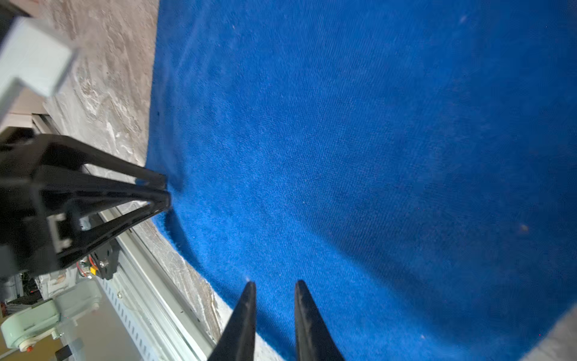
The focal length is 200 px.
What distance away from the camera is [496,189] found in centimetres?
7.9

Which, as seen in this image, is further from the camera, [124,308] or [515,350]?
[124,308]

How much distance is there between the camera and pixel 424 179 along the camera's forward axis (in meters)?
0.091

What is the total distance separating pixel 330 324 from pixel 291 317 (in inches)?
1.17

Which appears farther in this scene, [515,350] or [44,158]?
[44,158]

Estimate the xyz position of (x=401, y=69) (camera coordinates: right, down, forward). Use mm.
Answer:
(56, -45, 89)

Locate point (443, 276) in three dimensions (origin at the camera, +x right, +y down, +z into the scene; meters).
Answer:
(0.077, 0.043, 0.093)

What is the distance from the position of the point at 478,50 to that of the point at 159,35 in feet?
0.718

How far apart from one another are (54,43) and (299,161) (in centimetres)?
13.6

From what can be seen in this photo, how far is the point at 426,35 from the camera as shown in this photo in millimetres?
83

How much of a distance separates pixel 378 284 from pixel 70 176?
0.193 meters

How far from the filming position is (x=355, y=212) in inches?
4.31

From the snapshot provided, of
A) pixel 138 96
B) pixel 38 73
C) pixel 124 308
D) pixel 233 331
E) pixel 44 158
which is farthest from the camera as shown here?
pixel 124 308

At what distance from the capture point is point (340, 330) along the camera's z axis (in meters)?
0.125

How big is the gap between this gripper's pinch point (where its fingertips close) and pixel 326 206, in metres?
0.051

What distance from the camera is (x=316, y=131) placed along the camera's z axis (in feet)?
0.371

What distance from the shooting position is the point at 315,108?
11.2 cm

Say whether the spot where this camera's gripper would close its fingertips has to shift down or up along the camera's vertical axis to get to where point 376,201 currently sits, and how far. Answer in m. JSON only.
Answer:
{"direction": "up", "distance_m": 0.039}

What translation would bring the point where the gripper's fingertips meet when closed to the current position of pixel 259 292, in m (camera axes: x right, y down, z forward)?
(-0.012, 0.033, 0.061)

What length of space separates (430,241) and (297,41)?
0.383ft

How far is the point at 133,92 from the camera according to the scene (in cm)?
22.2

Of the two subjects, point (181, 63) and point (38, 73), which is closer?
point (38, 73)

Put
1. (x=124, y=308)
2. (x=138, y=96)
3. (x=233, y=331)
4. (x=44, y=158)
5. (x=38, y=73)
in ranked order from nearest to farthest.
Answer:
(x=233, y=331)
(x=38, y=73)
(x=44, y=158)
(x=138, y=96)
(x=124, y=308)

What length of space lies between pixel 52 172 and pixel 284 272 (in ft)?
0.507

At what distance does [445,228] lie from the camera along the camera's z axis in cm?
9.0

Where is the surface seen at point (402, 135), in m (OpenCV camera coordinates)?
(0.058, -0.018, 0.092)

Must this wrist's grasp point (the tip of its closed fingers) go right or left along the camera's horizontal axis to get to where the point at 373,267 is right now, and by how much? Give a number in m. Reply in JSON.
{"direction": "right", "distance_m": 0.054}
